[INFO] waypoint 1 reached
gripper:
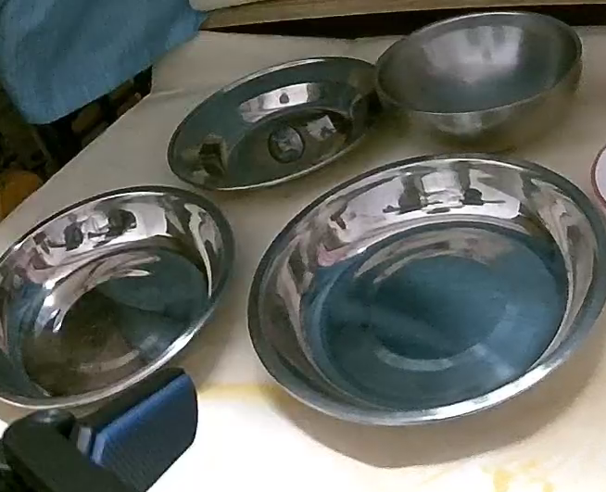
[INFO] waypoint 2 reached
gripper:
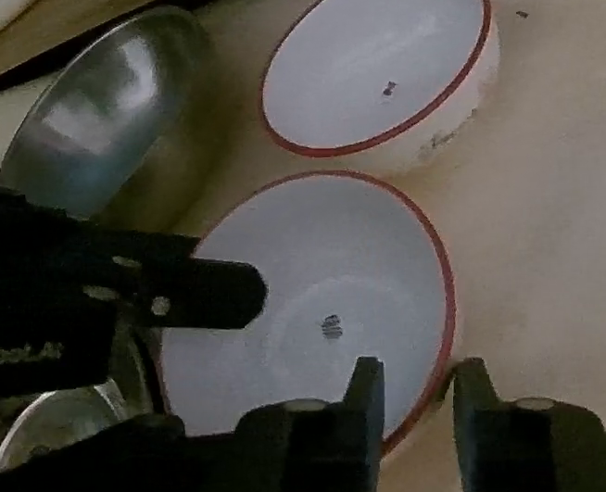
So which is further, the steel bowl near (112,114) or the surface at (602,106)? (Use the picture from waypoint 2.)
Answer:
The steel bowl near (112,114)
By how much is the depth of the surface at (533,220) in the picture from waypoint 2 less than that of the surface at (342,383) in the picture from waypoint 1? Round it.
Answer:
8 centimeters
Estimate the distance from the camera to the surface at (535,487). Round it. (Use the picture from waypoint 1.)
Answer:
23 centimeters
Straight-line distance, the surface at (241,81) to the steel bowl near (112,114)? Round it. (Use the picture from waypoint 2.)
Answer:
6 centimeters
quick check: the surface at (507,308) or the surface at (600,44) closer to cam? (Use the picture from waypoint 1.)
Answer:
The surface at (507,308)
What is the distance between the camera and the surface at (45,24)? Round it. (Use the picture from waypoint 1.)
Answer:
43 centimeters
